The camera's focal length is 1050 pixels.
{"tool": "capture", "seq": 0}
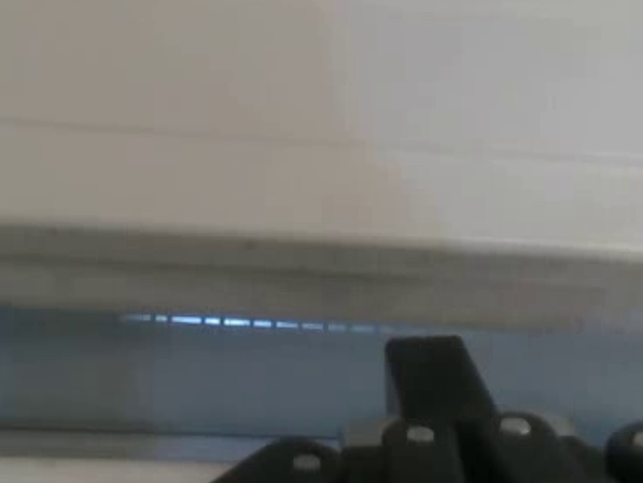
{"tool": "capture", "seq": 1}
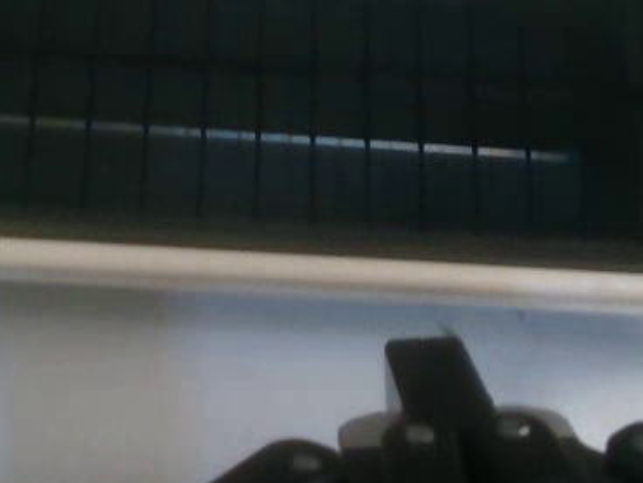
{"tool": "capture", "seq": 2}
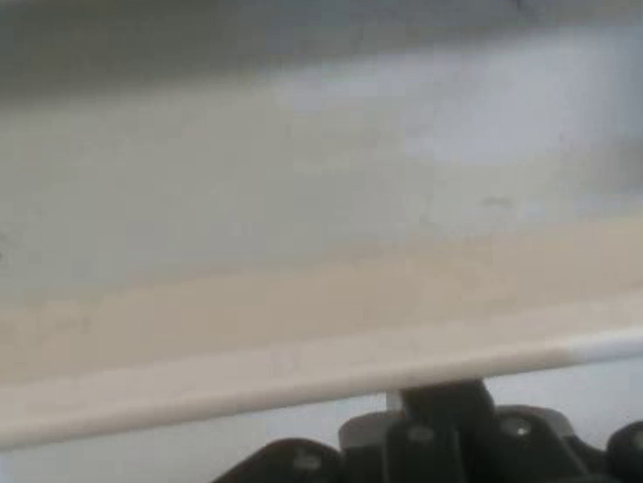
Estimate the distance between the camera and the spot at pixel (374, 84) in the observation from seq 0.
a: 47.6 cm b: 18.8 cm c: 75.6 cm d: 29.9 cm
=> b: 18.8 cm
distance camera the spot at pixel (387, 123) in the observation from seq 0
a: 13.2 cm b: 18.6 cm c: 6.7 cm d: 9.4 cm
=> b: 18.6 cm
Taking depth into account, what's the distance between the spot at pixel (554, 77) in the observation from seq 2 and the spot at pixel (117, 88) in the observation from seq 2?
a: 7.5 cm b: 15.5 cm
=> b: 15.5 cm
